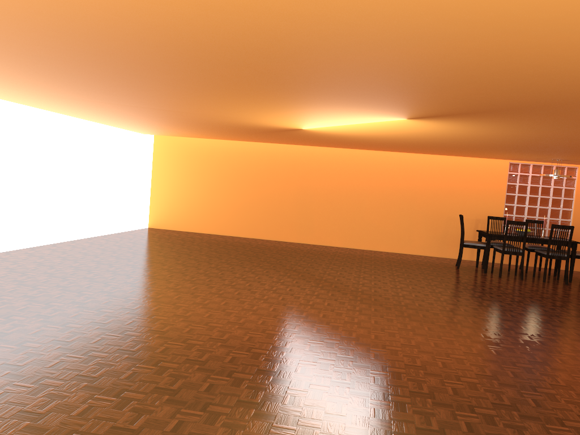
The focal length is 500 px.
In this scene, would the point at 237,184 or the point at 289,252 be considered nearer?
the point at 289,252

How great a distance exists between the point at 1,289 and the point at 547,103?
4.35 metres

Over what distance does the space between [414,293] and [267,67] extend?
3.32 metres

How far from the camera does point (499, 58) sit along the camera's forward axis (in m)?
2.33

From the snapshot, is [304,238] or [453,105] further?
[304,238]

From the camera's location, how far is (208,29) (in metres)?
2.25

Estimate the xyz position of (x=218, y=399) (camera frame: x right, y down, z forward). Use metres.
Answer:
(-0.34, 0.87, 2.41)

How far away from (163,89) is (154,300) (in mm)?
1716

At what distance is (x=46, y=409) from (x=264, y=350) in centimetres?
133

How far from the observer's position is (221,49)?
8.49ft

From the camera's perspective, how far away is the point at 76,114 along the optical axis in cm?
644

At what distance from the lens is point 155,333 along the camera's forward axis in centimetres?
332

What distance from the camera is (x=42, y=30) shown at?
2.50 metres

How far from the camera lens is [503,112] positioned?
147 inches

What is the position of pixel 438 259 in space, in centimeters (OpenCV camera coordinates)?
(247, 70, 834)

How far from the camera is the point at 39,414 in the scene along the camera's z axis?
212 cm

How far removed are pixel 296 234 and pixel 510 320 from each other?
4.97 metres

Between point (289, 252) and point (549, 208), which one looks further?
point (549, 208)

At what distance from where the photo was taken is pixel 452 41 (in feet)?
7.00

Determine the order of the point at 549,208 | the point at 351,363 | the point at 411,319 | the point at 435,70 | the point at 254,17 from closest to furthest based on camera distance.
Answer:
1. the point at 254,17
2. the point at 435,70
3. the point at 351,363
4. the point at 411,319
5. the point at 549,208

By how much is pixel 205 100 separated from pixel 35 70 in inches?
52.4

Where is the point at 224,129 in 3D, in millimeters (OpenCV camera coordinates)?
(-901, -1205, 6916)

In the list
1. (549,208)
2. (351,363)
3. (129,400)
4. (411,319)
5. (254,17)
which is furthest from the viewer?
(549,208)
